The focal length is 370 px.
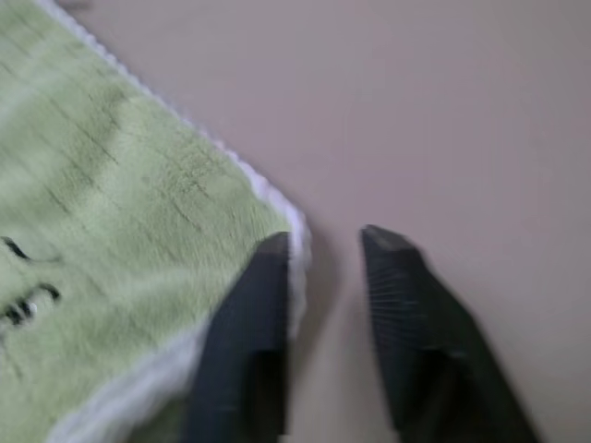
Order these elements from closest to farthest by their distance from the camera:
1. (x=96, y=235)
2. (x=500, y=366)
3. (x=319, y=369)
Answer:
(x=500, y=366), (x=319, y=369), (x=96, y=235)

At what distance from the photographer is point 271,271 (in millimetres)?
75

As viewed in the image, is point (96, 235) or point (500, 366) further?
point (96, 235)

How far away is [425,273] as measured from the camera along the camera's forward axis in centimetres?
7.4

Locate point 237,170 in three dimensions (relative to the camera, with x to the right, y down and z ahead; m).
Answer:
(-0.019, -0.018, 0.132)

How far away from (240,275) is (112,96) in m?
0.123

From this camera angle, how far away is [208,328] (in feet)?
0.220

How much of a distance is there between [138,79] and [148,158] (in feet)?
0.168

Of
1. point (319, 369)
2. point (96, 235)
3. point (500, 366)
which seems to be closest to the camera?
point (500, 366)

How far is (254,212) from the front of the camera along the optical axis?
11.7cm

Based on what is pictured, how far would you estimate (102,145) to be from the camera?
0.470 feet

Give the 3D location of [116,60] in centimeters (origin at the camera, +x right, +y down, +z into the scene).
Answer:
(-8.3, -7.7, 17.3)

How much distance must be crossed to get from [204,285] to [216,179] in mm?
41

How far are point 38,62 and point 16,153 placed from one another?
0.061m

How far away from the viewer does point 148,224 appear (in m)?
0.117

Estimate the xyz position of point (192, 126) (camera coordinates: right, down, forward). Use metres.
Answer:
(-0.040, -0.038, 0.147)

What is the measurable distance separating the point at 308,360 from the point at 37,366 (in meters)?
0.072

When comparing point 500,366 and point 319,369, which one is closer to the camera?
point 500,366

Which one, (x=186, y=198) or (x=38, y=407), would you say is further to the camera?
(x=186, y=198)

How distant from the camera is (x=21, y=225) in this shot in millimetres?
123

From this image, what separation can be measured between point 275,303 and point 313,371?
3.1cm

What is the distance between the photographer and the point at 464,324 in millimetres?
65

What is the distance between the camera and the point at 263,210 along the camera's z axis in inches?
4.60
